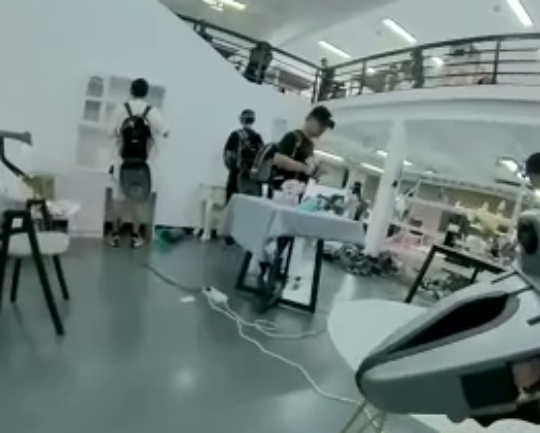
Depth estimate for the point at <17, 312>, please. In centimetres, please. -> I'd say 144.5 cm.
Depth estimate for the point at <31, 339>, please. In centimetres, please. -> I'd say 124.3 cm.
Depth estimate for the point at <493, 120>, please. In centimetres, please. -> I'd say 384.2 cm.
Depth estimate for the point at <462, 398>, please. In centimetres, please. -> I'd say 11.6 cm.
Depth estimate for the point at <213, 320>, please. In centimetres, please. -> I'd say 190.0 cm.
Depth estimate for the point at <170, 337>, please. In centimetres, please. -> I'd say 158.9 cm.
